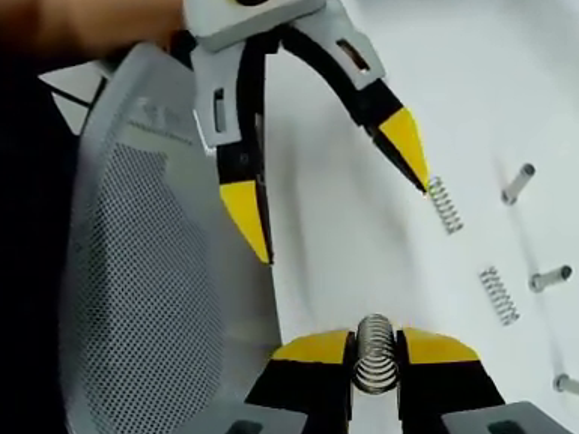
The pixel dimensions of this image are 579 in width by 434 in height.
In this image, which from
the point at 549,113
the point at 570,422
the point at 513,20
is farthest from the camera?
the point at 513,20

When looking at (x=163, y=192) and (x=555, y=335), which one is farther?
(x=163, y=192)

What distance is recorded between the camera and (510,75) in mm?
277

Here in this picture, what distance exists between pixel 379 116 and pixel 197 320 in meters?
0.234

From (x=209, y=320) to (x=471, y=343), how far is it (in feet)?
0.768

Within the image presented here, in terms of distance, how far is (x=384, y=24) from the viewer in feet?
1.185

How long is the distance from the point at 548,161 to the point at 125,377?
0.422m

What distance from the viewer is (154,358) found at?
22.9 centimetres

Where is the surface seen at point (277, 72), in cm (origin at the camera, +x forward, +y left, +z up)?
(38.5, 2.2, 18.4)

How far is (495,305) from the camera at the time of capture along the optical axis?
21.7 centimetres

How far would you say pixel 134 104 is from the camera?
25.1 cm

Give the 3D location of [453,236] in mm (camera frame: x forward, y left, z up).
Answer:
(249, -139, -19)

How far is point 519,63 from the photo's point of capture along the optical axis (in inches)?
10.93

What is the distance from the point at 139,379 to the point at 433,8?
0.546 metres

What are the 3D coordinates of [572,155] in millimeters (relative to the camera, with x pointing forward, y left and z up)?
(225, -281, 59)

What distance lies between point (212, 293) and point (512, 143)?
334 millimetres

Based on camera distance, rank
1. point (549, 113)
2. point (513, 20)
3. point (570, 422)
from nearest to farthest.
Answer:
1. point (570, 422)
2. point (549, 113)
3. point (513, 20)

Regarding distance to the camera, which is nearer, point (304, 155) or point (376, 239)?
point (376, 239)

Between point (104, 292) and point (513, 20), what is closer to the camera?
point (104, 292)

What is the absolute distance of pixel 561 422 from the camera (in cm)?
15.6

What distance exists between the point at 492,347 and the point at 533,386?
0.056 m

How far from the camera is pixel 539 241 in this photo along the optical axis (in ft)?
0.715

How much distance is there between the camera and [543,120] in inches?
9.74
